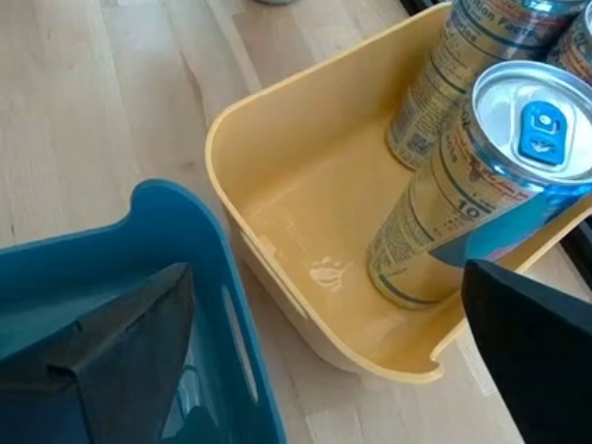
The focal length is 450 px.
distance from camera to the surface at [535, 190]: 14.7 cm
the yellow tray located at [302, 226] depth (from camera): 27.1 cm
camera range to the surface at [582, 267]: 28.6 cm
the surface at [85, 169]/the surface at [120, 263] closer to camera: the surface at [120, 263]
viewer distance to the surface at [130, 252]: 21.9 cm
